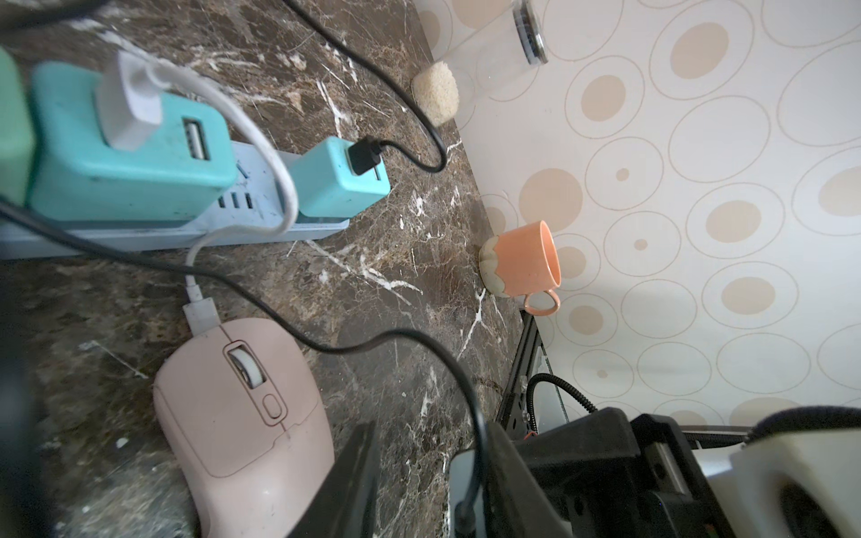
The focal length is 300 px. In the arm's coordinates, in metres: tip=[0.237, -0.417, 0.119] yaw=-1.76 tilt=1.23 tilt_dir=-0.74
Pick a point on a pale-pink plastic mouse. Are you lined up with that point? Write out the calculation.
Pale-pink plastic mouse: at (243, 411)
Spot straight below the gripper: (292, 437)
Gap right in the picture ≈ -0.021 m
Gap up in the picture ≈ 0.008 m
Picture right, in the arm's axes = (cos(yaw), sin(yaw)) = (cos(-1.76), sin(-1.76)) = (-0.188, -0.982)
Picture up, in the arm's axes = (-sin(yaw), cos(yaw)) = (0.982, -0.188)
Move = gap right × picture right + gap up × picture up = -0.021 × (-0.188, -0.982) + 0.008 × (0.982, -0.188) = (0.012, 0.019) m
New position = tip + move = (0.237, -0.417) + (0.012, 0.019) = (0.249, -0.398) m
Distance to move = √(0.012² + 0.019²) = 0.022 m
Lined up (within 0.02 m)? 0.022 ≥ 0.02, so no
